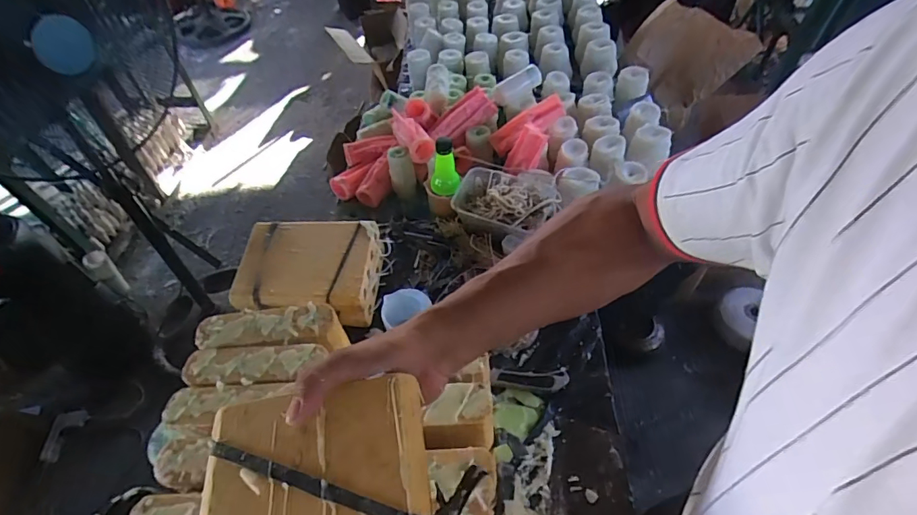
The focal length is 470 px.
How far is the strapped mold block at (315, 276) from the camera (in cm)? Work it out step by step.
Edge pixels: (236, 274), (380, 274)
Physical size ≈ 24.5 cm
Size in pixels = 380 − 236 = 144 px
Distance from the camera = focal length × physical size / size in pixels = 470 × 24.5 / 144 = 80.0 cm
